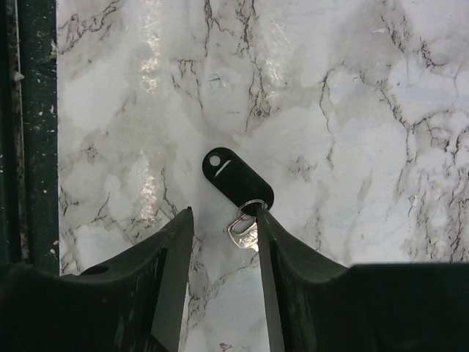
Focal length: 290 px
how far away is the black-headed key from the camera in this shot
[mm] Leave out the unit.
167
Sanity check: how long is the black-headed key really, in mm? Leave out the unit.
49
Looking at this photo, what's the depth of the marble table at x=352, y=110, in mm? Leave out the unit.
165
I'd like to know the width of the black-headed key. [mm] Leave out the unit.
22
